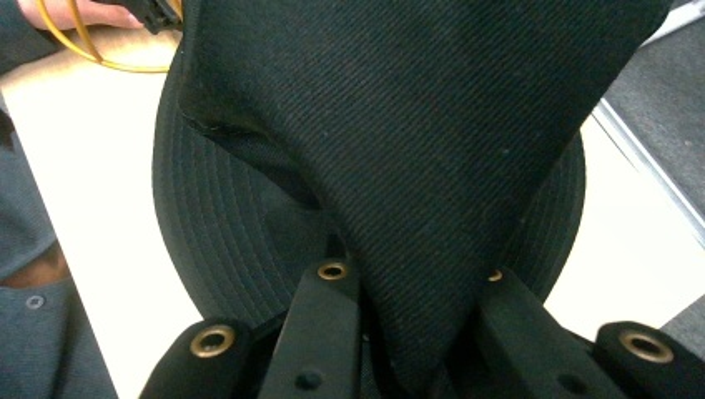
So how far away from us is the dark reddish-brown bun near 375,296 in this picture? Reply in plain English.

I can't find the dark reddish-brown bun in this picture.

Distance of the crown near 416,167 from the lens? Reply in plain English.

Looking through the camera, the crown near 416,167 is about 64 millimeters away.

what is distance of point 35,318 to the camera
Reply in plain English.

The camera is separated from point 35,318 by 348 millimeters.

